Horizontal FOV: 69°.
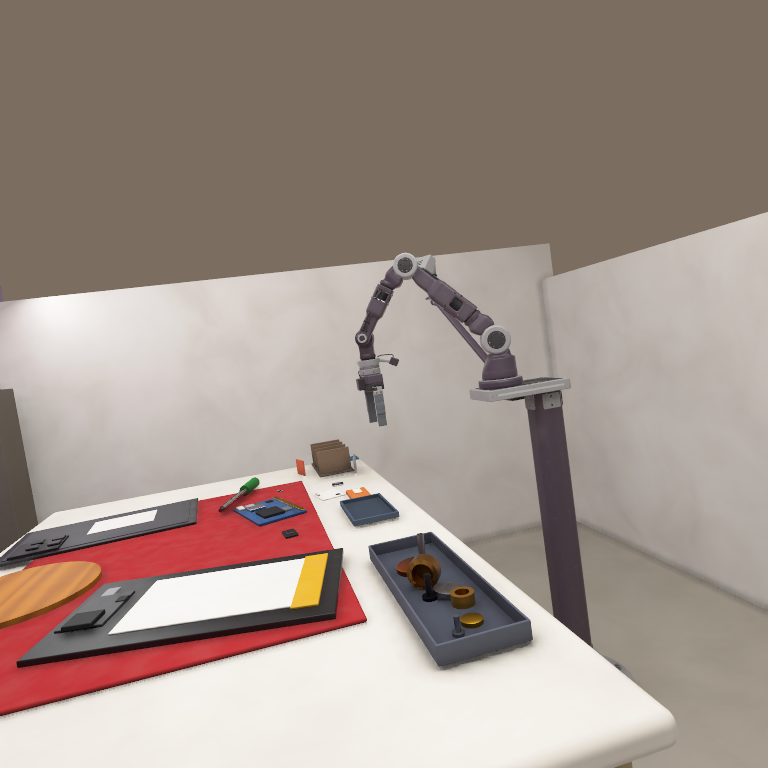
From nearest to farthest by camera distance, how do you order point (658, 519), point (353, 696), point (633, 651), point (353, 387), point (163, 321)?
point (353, 696) → point (633, 651) → point (658, 519) → point (163, 321) → point (353, 387)

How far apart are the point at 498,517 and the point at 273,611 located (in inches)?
97.49

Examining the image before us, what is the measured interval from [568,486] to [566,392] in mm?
1565

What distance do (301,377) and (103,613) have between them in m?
2.00

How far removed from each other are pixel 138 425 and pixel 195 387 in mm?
321

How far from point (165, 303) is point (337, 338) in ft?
2.82

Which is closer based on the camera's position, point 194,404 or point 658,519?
point 658,519

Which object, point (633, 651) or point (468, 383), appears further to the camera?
point (468, 383)

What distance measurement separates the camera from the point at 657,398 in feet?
7.96

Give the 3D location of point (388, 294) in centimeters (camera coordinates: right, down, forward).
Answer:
(1.3, -26.0, 162.9)

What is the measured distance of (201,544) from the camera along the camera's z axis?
131.4cm

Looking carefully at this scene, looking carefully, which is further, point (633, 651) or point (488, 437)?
point (488, 437)

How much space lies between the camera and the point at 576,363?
2.98 m

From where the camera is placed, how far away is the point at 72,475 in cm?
265.5

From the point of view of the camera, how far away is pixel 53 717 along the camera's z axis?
708 mm

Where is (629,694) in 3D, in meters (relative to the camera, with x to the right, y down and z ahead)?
(0.262, 0.331, 0.597)

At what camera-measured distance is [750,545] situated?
6.793 ft

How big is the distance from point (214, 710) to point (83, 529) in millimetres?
1105

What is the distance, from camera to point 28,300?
2.59 meters

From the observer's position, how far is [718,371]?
209.0cm

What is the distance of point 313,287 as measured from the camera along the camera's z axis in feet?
9.50

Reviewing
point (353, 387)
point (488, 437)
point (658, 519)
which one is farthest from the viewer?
point (488, 437)

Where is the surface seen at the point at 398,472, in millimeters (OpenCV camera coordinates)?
(78, 479, 3032)
